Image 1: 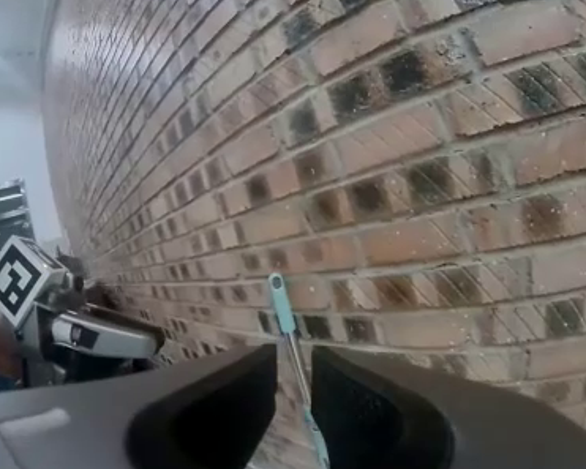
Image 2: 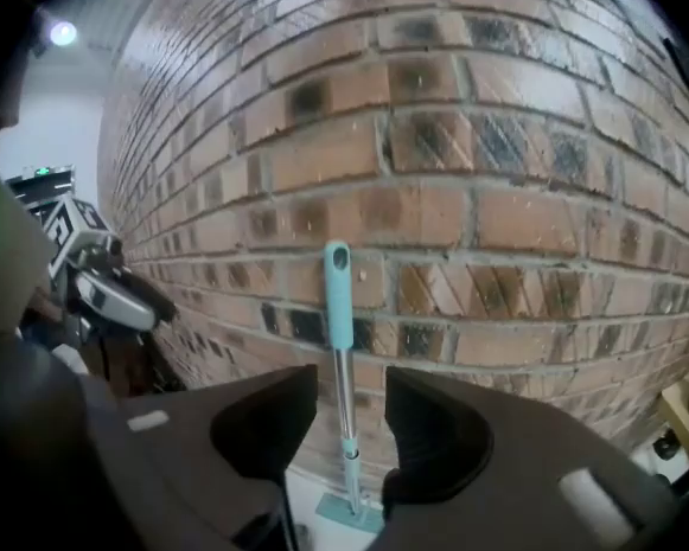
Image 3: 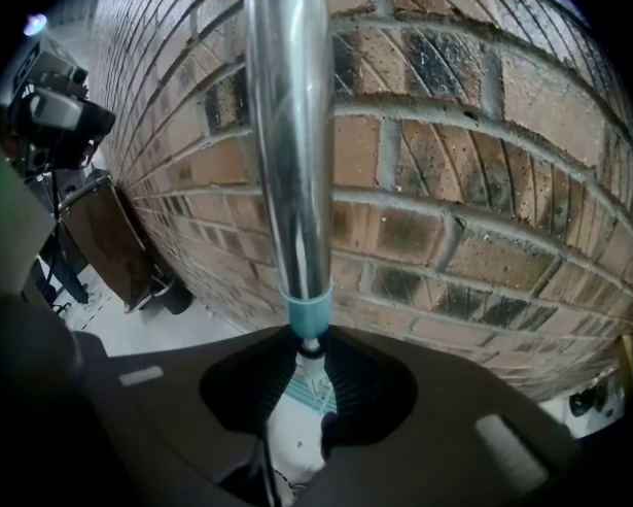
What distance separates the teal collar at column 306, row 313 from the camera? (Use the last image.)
Approx. 80 mm
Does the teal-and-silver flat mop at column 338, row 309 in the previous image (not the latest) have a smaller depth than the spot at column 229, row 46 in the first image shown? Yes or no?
Yes
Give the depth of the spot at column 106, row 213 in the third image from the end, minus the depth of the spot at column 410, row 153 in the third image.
870 mm
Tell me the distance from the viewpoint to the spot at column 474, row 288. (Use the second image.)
Approx. 135 mm
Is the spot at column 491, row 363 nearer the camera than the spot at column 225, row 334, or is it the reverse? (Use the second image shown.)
The spot at column 491, row 363
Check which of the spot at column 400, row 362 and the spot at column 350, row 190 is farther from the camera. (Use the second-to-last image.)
The spot at column 400, row 362
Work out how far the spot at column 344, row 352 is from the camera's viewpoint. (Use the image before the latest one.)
Approx. 174 mm
